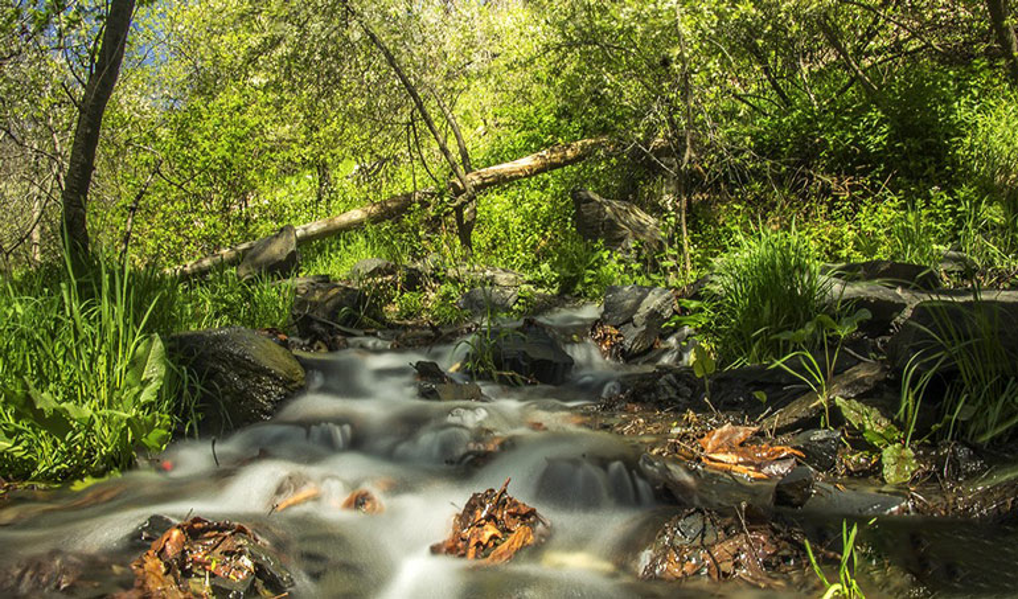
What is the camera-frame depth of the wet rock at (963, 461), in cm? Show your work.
Edge pixels: (939, 466), (987, 466)
Physical size across the line of sight ≈ 24.2 cm
Size in the image = 987 − 939 = 48 px
Focal length ≈ 710 px
Depth = focal length × physical size ÷ size in the image = 710 × 24.2 ÷ 48 = 358.0 cm
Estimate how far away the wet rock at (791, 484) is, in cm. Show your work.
Edge pixels: (798, 465), (798, 508)
Physical size across the line of sight ≈ 19.7 cm
Size in the image = 508 − 465 = 43 px
Depth = focal length × physical size ÷ size in the image = 710 × 19.7 ÷ 43 = 325.3 cm
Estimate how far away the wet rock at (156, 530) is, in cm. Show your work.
Edge pixels: (133, 544), (168, 516)
Physical size across the line of sight ≈ 18.1 cm
Size in the image = √((168 − 133)² + (544 − 516)²) = 45 px
Depth = focal length × physical size ÷ size in the image = 710 × 18.1 ÷ 45 = 285.6 cm
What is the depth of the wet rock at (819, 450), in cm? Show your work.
Edge pixels: (791, 442), (841, 442)
Physical size across the line of sight ≈ 27.1 cm
Size in the image = 841 − 791 = 50 px
Depth = focal length × physical size ÷ size in the image = 710 × 27.1 ÷ 50 = 384.8 cm
